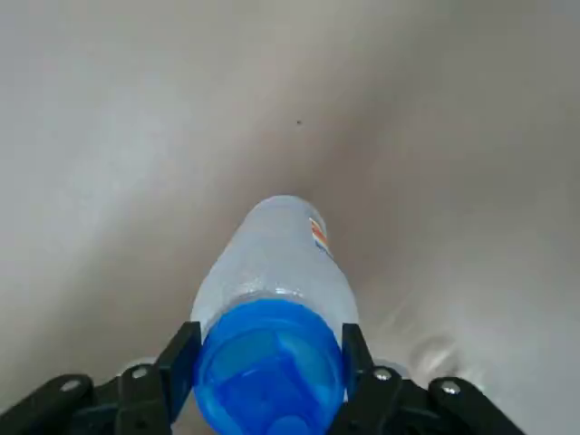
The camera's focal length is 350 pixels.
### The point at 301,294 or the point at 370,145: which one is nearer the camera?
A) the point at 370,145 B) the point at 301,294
B

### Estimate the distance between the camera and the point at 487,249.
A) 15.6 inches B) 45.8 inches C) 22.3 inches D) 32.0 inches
A

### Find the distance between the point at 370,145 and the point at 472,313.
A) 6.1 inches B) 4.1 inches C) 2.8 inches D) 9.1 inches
D

